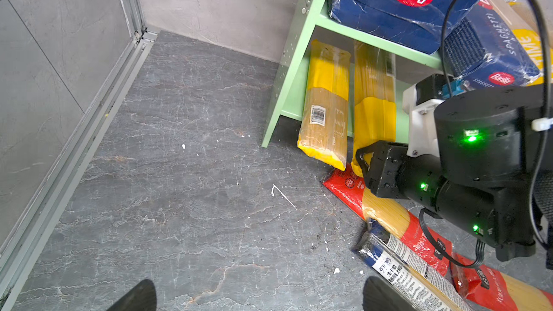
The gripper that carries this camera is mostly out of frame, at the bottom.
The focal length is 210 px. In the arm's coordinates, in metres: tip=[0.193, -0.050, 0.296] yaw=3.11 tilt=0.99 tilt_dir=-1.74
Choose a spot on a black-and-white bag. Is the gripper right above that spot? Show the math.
Black-and-white bag: at (419, 287)
Going straight down, the gripper lands at: (221, 298)
Gap right in the image ≈ 0.356 m
Gap up in the image ≈ 0.011 m
Image right, in the arm's axes = (cos(yaw), sin(yaw)) = (cos(3.11), sin(3.11)) = (-1.000, 0.032)
Image up, in the arm's axes = (-sin(yaw), cos(yaw)) = (-0.032, -1.000)
Move = gap right × image right + gap up × image up = 0.356 × (-1.000, 0.032) + 0.011 × (-0.032, -1.000) = (-0.356, 0.000) m
Target = tip + move = (0.193, -0.050) + (-0.356, 0.000) = (-0.163, -0.050) m
Distance to move = √((-0.356)² + 0.000²) = 0.356 m
Lined up (within 0.02 m)? 0.356 ≥ 0.02, so no
